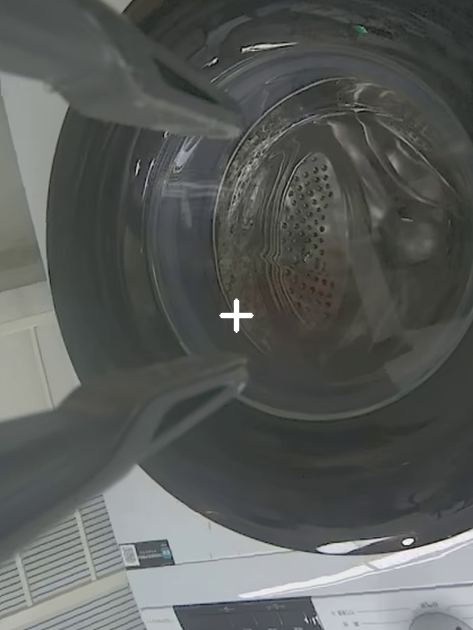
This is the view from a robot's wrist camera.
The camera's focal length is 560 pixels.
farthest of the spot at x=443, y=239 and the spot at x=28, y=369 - The spot at x=28, y=369
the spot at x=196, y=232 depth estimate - 557 millimetres
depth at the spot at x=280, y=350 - 510 millimetres
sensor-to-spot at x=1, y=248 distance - 1708 millimetres
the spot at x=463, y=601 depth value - 423 millimetres
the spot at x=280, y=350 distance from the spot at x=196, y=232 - 147 millimetres
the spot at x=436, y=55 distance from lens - 372 millimetres
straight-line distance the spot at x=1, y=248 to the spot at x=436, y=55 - 1588 millimetres
